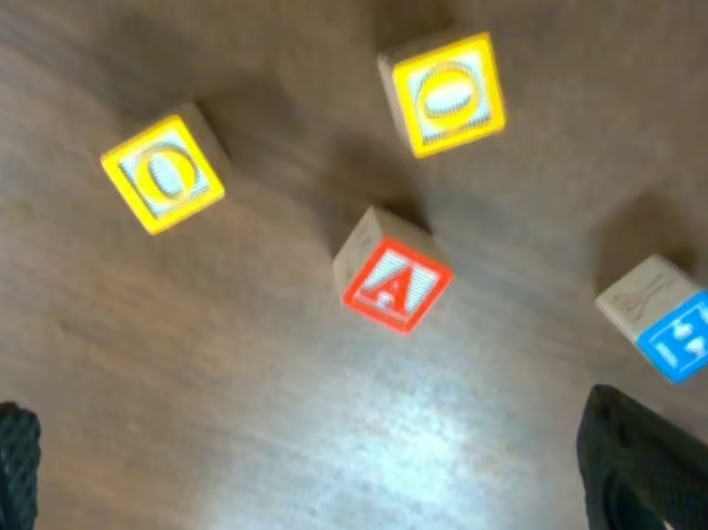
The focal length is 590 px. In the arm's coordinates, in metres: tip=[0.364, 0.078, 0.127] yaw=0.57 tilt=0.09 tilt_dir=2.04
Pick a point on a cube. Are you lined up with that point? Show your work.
Cube: pixel (390, 266)
Where the gripper would land: (284, 185)
Offset right in the picture ≈ 0.037 m
Offset up in the picture ≈ -0.020 m
Picture right, in the arm's axes = (cos(yaw), sin(yaw)) = (cos(0.57), sin(0.57)) = (0.842, 0.540)
Picture up, in the arm's axes = (-sin(yaw), cos(yaw)) = (-0.540, 0.842)
Move = offset right × picture right + offset up × picture up = 0.037 × (0.842, 0.540) + (-0.020) × (-0.540, 0.842) = (0.042, 0.003) m
Goal = tip + move = (0.364, 0.078) + (0.042, 0.003) = (0.406, 0.081) m
Distance to move = √(0.042² + 0.003²) = 0.042 m
Lined up (within 0.02 m)? 0.042 ≥ 0.02, so no
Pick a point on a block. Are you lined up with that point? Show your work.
Block: pixel (667, 313)
Where the gripper would land: (284, 185)
Offset right in the picture ≈ 0.140 m
Offset up in the picture ≈ -0.039 m
Picture right, in the arm's axes = (cos(yaw), sin(yaw)) = (cos(0.57), sin(0.57)) = (0.842, 0.540)
Picture up, in the arm's axes = (-sin(yaw), cos(yaw)) = (-0.540, 0.842)
Move = offset right × picture right + offset up × picture up = 0.140 × (0.842, 0.540) + (-0.039) × (-0.540, 0.842) = (0.139, 0.043) m
Goal = tip + move = (0.364, 0.078) + (0.139, 0.043) = (0.503, 0.121) m
Distance to move = √(0.139² + 0.043²) = 0.145 m
Lined up (within 0.02 m)? 0.145 ≥ 0.02, so no
